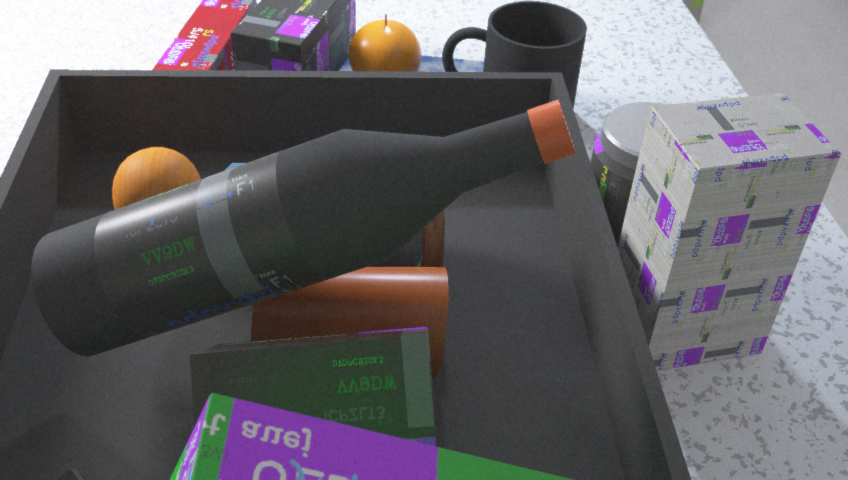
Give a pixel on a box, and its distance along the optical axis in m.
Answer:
(294,35), 0.793 m

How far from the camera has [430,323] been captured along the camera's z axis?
56.7cm

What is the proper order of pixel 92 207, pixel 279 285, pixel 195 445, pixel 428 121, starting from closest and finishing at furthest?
pixel 195 445, pixel 279 285, pixel 92 207, pixel 428 121

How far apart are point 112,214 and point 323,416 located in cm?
17.2

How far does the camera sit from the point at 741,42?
2.766 m

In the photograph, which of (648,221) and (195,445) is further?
(648,221)

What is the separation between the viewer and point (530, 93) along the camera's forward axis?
2.515ft

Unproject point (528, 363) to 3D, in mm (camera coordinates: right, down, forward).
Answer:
(68, 81, 624)

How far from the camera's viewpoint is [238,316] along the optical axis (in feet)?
2.119

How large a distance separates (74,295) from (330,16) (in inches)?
15.89

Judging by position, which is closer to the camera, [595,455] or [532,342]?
[595,455]

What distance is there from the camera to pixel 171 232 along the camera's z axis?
51.0 cm

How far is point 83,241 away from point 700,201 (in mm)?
342

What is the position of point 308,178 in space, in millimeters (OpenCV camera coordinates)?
(-60, -32, 496)

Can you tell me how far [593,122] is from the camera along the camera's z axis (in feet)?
2.788

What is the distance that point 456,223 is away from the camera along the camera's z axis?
28.75 inches

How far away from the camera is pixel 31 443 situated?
1.839 ft
